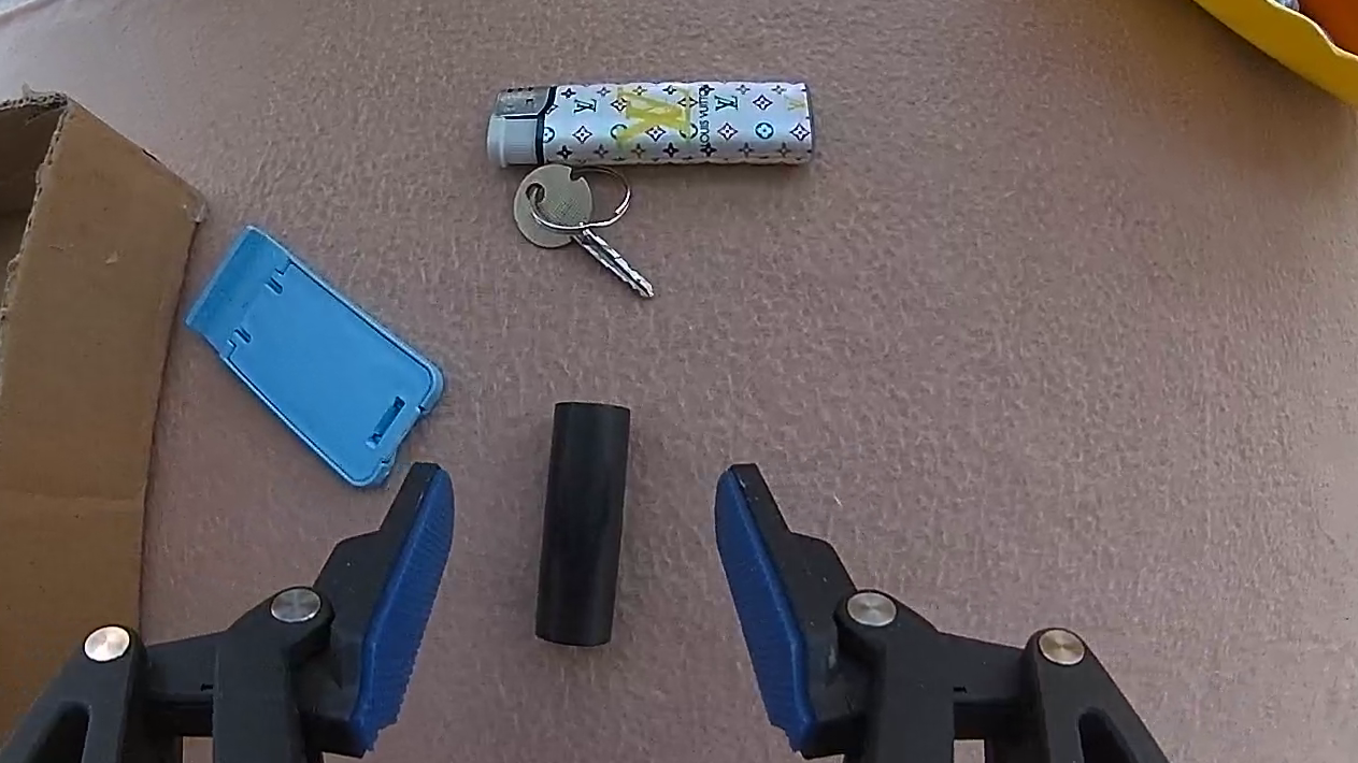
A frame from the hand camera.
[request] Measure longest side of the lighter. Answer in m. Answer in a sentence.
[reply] My estimate is 0.081m.
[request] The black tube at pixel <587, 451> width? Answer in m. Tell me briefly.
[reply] 0.016m wide.
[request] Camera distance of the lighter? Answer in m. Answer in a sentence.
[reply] I'd say 0.157m.
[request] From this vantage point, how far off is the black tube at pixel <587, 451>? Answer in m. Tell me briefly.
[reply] Depth: 0.134m.
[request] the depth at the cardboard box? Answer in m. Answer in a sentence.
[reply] It's 0.124m away.
